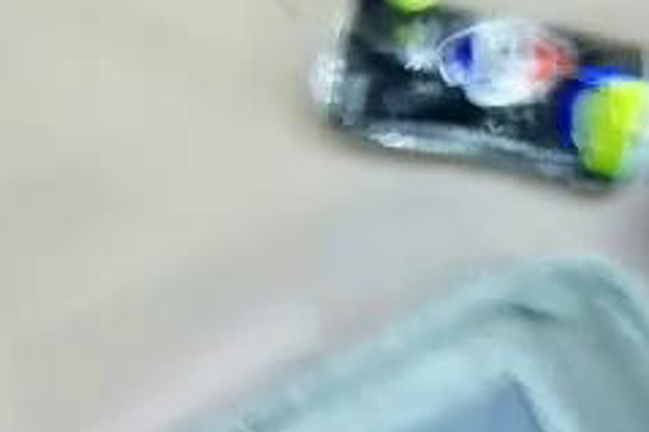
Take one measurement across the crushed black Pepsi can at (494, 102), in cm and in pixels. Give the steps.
True span ≈ 5.8 cm
Endpoints: (480, 159), (515, 19)
Span in the image = √((515 - 480)² + (159 - 19)²) = 144 px
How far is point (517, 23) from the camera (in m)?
0.410
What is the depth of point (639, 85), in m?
0.353
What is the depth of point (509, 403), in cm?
38.6
